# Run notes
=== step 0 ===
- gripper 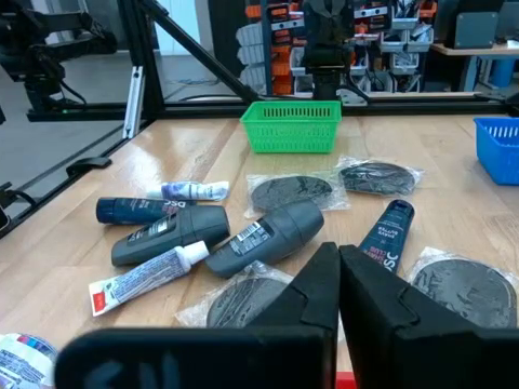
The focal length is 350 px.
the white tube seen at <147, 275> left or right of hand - Left.
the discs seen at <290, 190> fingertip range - 31.9 cm.
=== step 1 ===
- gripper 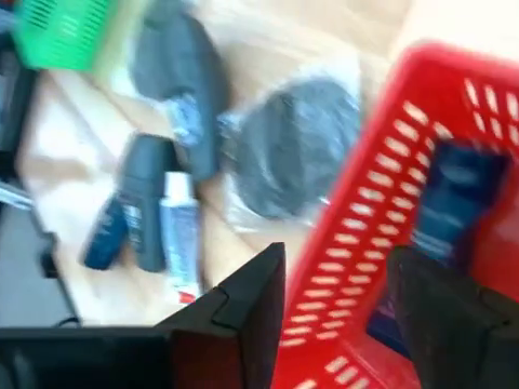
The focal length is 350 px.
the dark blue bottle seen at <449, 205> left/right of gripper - Right.
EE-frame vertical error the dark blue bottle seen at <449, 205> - 0.6 cm up.
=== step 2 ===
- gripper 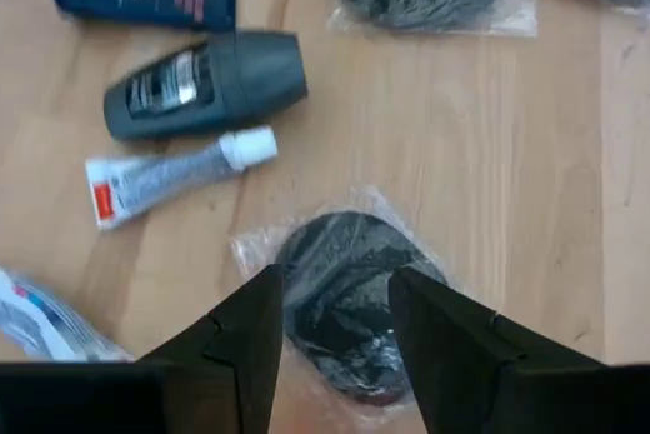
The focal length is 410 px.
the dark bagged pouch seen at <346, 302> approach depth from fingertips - 6.6 cm.
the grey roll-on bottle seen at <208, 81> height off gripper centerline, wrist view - 4.6 cm up.
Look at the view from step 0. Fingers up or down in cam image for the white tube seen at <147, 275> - Down.
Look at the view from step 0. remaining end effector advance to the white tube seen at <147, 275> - 15.3 cm.
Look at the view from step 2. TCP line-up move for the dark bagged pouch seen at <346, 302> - 1.3 cm right, 4.9 cm down.
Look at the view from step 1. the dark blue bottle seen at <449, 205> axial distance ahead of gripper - 2.7 cm.
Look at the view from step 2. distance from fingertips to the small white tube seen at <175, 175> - 11.5 cm.
